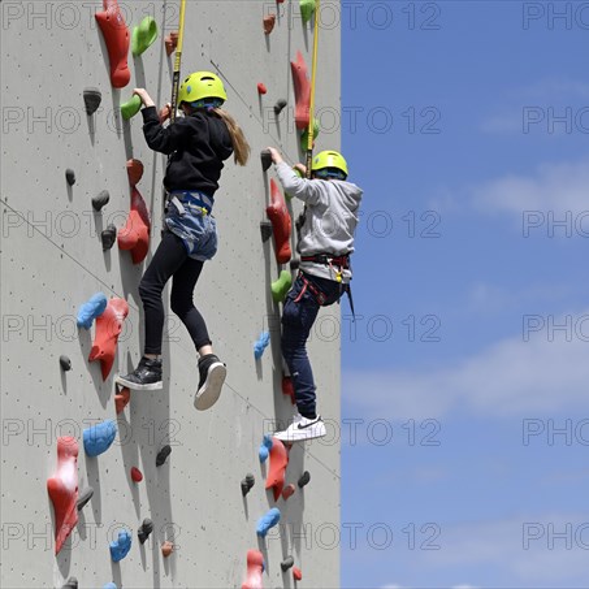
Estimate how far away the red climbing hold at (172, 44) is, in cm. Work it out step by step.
Opposite edges: (171, 30), (169, 56)
Physical span ≈ 12.8 cm
Span in the image = sqrt((171 - 169)^2 + (56 - 30)^2) = 26 px
Focal length ≈ 3090 px
Depth = focal length * physical span / span in the image = 3090 * 12.8 / 26 = 1521.2 cm
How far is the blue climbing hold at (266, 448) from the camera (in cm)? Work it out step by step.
Opposite edges: (270, 434), (260, 462)
Physical span ≈ 17.6 cm
Span in the image = sqrt((270 - 260)^2 + (462 - 434)^2) = 30 px
Depth = focal length * physical span / span in the image = 3090 * 17.6 / 30 = 1812.8 cm
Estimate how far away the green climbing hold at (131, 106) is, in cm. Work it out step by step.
Opposite edges: (121, 115), (141, 100)
Physical span ≈ 11.3 cm
Span in the image = sqrt((141 - 121)^2 + (115 - 100)^2) = 25 px
Depth = focal length * physical span / span in the image = 3090 * 11.3 / 25 = 1396.7 cm
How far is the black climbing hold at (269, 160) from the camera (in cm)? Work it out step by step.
Opposite edges: (266, 148), (266, 171)
Physical span ≈ 13.3 cm
Span in the image = 171 - 148 = 23 px
Depth = focal length * physical span / span in the image = 3090 * 13.3 / 23 = 1786.8 cm
